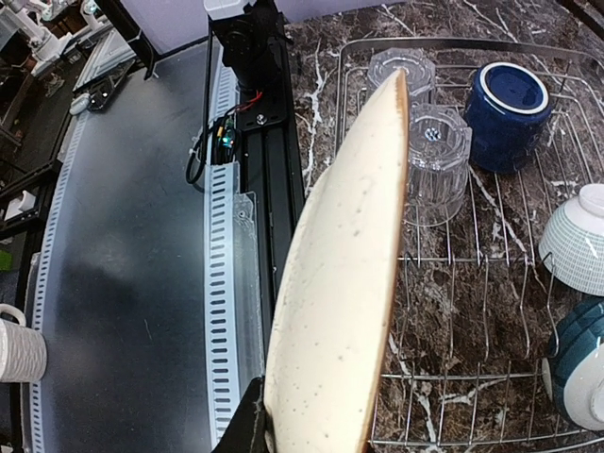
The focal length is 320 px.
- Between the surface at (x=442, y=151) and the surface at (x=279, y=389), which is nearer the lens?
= surface at (x=279, y=389)
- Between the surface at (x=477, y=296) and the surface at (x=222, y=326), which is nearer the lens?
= surface at (x=477, y=296)
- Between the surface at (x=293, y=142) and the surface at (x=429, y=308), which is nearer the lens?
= surface at (x=429, y=308)
